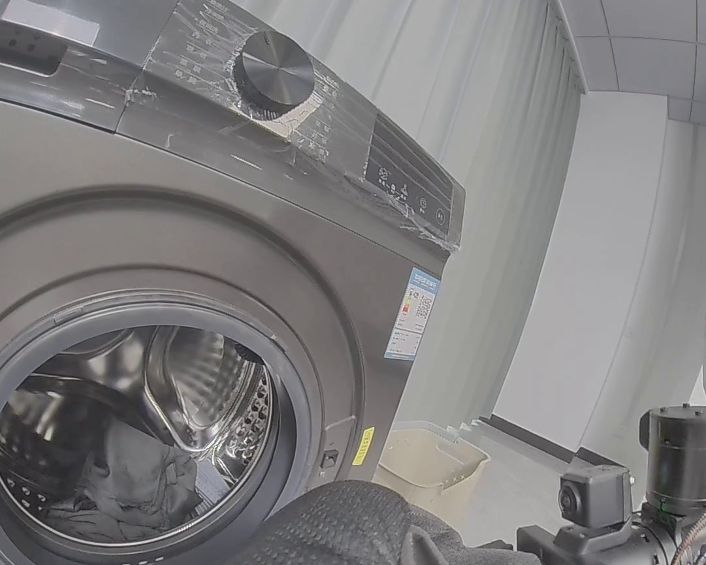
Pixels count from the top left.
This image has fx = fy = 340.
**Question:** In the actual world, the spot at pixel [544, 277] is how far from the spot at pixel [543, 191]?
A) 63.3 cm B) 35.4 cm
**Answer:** A

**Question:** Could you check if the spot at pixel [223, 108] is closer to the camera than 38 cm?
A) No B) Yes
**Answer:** B

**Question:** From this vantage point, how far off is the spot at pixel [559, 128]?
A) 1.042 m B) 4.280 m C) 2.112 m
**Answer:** C

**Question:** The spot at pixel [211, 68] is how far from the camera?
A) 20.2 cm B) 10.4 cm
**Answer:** A

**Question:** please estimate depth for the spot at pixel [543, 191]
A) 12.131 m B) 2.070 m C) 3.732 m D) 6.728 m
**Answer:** B

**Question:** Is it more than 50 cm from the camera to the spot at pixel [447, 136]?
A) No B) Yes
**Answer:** B

